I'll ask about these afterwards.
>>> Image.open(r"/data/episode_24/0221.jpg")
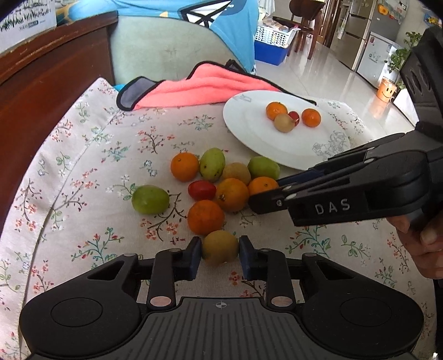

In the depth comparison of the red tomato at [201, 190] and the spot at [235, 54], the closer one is the red tomato at [201, 190].
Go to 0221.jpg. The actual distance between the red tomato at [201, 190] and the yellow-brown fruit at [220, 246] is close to 7.1 centimetres.
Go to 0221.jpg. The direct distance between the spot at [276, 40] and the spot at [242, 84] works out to 146.9 centimetres.
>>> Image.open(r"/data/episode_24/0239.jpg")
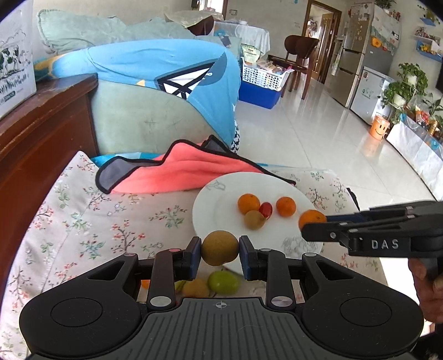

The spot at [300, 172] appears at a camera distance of 43.3 centimetres.
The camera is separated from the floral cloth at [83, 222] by 26.8 centimetres.
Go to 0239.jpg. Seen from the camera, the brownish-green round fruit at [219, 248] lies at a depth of 14.1 centimetres.
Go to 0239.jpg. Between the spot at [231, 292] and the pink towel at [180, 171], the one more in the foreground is the spot at [231, 292].
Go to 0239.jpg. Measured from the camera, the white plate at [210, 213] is 30.1 centimetres away.
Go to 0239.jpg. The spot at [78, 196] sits 28.9 centimetres from the camera.
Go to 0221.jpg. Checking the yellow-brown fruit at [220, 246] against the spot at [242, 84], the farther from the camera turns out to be the spot at [242, 84].
